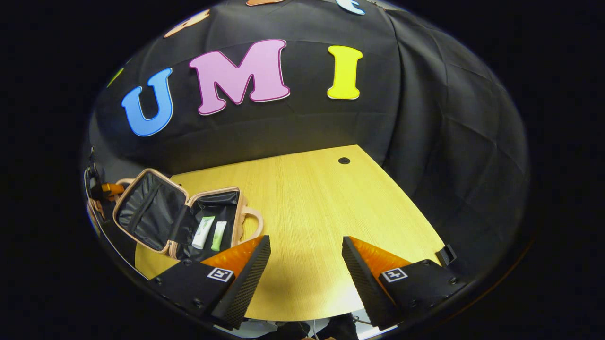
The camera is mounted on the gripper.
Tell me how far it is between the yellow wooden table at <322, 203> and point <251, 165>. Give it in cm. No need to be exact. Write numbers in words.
Forty-two centimetres.
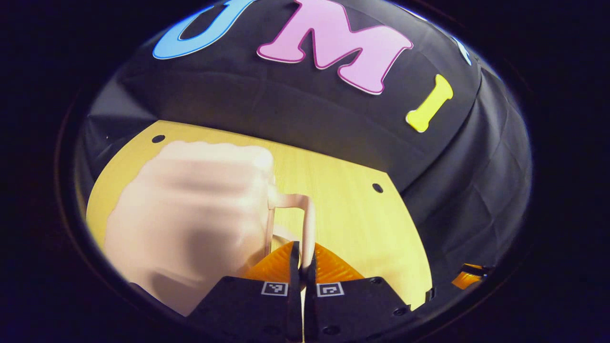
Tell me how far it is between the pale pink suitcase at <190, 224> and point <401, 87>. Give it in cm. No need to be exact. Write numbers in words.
Sixty-three centimetres.
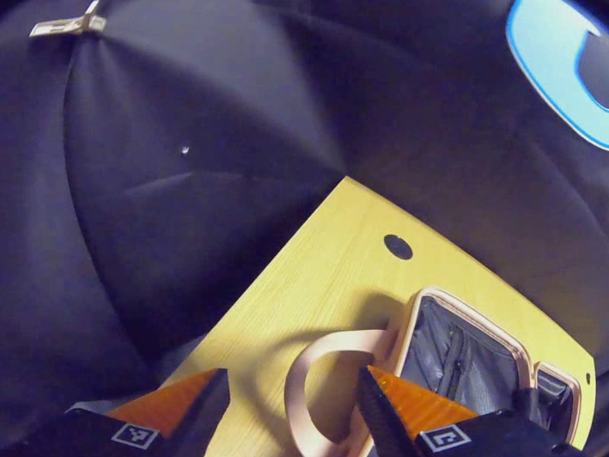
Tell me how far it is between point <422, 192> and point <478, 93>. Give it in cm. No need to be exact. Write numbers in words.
Twenty-three centimetres.
